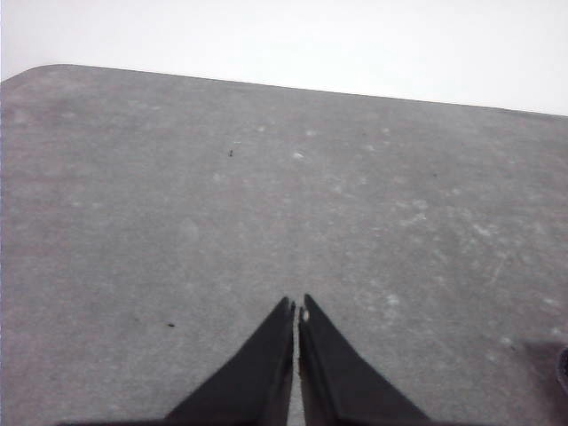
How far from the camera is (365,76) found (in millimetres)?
694

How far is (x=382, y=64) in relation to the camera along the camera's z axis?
2.239 ft

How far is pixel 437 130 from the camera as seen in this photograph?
1.986ft

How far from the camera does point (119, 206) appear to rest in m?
0.354

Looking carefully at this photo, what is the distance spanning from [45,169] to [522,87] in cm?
73.2

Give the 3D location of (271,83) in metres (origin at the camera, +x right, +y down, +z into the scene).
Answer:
(-0.042, -0.223, 0.699)

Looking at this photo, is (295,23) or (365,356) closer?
(365,356)

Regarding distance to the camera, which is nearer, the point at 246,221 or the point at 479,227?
the point at 246,221

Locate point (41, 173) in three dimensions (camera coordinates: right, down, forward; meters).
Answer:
(-0.241, -0.037, 0.384)

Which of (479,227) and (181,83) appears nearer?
(479,227)

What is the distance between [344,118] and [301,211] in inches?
10.84

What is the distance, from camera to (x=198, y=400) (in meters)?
0.072

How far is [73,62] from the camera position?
0.676m

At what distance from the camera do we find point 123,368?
225 millimetres

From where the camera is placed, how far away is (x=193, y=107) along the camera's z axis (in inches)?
22.61

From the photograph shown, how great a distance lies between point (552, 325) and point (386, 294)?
0.118m

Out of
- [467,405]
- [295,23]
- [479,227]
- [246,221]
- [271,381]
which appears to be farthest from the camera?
[295,23]

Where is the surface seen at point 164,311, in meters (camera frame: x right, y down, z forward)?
(-0.085, 0.065, 0.262)

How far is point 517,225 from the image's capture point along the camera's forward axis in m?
0.398

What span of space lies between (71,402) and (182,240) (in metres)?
0.142

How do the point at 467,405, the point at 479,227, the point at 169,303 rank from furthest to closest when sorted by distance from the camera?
the point at 479,227 → the point at 169,303 → the point at 467,405

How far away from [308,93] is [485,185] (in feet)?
1.124

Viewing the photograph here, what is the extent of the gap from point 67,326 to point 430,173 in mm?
394
